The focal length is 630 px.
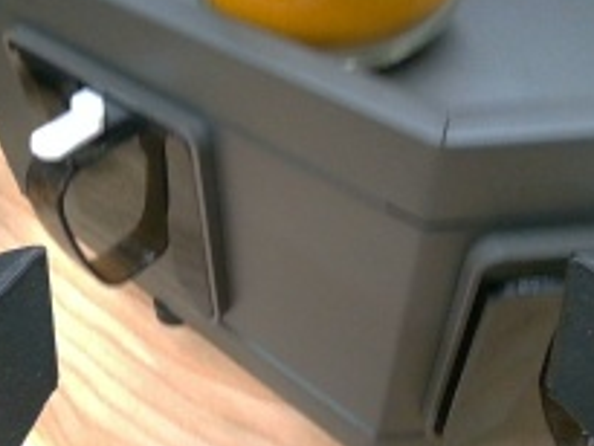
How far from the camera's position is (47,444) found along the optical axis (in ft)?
0.50

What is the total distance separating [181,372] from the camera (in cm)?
16.8

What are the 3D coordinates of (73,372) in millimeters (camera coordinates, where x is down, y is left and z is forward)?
(41, 61, 167)

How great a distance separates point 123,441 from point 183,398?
19 millimetres

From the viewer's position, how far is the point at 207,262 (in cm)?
13.8

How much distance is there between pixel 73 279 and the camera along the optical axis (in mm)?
190

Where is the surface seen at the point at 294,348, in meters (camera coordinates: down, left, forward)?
(0.028, 0.001, 0.140)

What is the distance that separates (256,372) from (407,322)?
57 mm

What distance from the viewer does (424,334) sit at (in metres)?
0.12

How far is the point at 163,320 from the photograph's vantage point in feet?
0.58

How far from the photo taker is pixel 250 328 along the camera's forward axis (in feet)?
0.48

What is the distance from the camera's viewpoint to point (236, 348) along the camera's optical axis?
15.7cm

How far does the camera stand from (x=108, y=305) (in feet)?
0.60

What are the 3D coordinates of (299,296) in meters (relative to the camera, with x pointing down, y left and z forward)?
(0.015, 0.000, 0.128)
